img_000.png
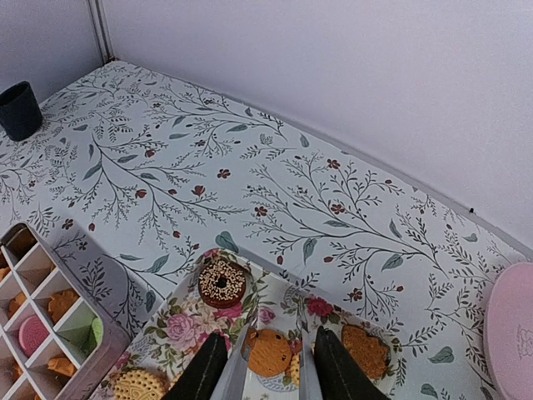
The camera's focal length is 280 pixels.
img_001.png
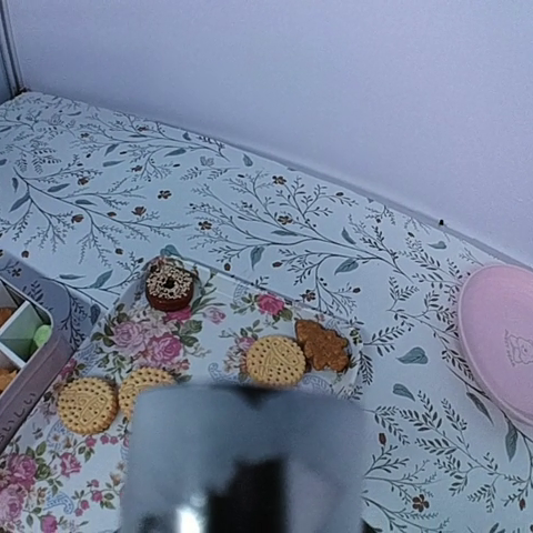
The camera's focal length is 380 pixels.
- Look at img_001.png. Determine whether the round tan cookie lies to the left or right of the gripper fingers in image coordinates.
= left
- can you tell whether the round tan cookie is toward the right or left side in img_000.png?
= left
